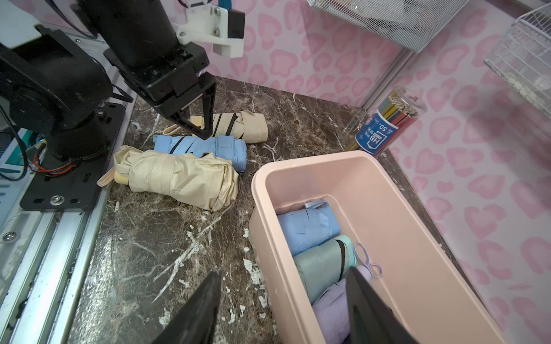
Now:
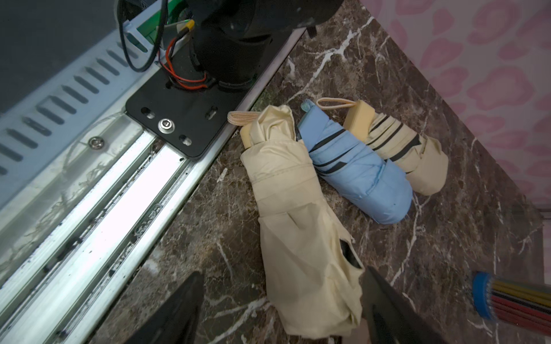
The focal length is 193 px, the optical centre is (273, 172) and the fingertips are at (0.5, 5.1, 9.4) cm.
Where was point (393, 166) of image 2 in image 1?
[225, 137]
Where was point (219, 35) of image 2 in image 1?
[64, 133]
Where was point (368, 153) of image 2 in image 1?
[204, 140]
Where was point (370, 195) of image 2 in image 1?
[218, 156]
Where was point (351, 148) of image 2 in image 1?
[192, 143]
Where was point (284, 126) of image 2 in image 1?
[131, 153]
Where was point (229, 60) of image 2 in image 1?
[79, 143]
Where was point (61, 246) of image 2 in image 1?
[15, 307]
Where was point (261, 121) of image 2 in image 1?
[119, 162]
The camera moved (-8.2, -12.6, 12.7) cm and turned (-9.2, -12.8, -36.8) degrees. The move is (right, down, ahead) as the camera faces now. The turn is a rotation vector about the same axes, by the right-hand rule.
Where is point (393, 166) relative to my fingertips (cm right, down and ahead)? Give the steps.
Match in image 1: (225, 137)
Lens distortion: small
Without the rotation = (225, 137) rotated by (9.2, 12.8, 36.8) degrees = (306, 97)
Shift in x = 306 - 393 = -87 px
Pixels from centre = 306 - 273 = 33 px
Depth = (focal length · move right - pixels from centre · move ahead) / shift = (193 · (-8.2) - 33 · 12.7) / (-87) = (-1582.6 - 419.1) / (-87) = -2001.7 / (-87) = 23.0 cm
Right of the camera = (x - centre x) · depth / focal length = (393 - 273) · 23.0 / 193 = 14.3 cm
Down from the camera = (y - centre y) · depth / focal length = (166 - 172) · 23.0 / 193 = -0.7 cm
Offset = (right, down, depth) - fingertips = (14.3, -0.7, 23.0) - (0.5, 5.1, 9.4) = (13.8, -5.8, 13.6) cm
Between the fingers? no
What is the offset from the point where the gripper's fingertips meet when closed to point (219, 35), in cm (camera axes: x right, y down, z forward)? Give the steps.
Match in image 1: (64, 133)
Lens distortion: small, but non-square pixels can throw off triangulation
Depth by eye ≈ 13.9 cm
Right of the camera ≈ -3.9 cm
Down from the camera ≈ -9.2 cm
Offset = (right, down, depth) - fingertips = (-3.9, -9.2, 13.9) - (0.5, 5.1, 9.4) = (-4.4, -14.3, 4.5) cm
Between the fingers? no
